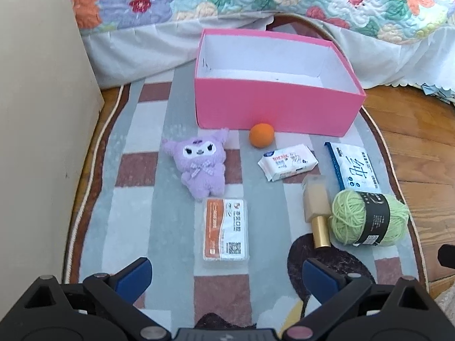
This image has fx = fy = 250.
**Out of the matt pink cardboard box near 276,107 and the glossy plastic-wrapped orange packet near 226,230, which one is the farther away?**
The matt pink cardboard box

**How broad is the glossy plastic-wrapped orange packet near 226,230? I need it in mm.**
~54 mm

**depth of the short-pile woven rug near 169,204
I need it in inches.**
~14.4 in

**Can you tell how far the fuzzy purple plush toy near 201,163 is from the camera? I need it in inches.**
~14.1 in

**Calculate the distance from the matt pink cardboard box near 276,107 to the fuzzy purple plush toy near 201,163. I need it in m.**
~0.159 m

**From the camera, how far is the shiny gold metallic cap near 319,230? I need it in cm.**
~32.9 cm

